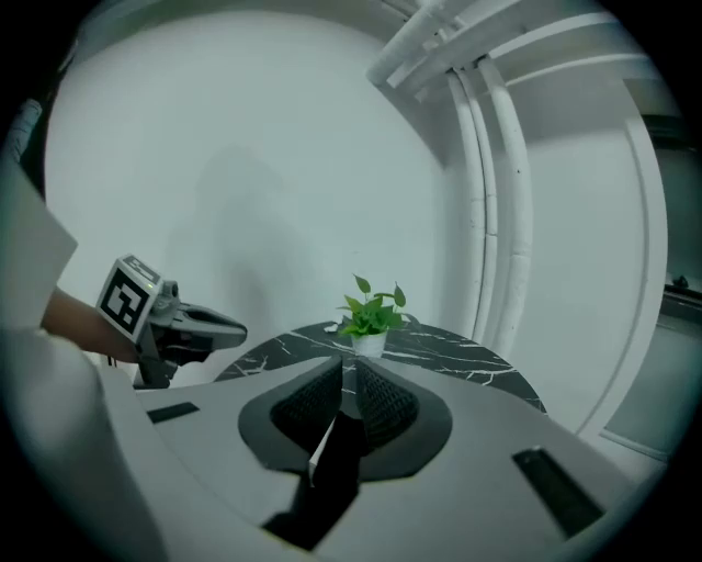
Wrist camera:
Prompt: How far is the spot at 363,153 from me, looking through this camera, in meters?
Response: 0.642 m

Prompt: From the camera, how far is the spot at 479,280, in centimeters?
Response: 60.2 cm

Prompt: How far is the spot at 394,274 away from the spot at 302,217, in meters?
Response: 0.505 m

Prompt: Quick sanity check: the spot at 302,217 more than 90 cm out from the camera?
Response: no

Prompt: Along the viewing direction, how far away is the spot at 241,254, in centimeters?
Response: 51.7 cm

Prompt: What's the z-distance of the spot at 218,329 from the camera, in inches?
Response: 6.8 in

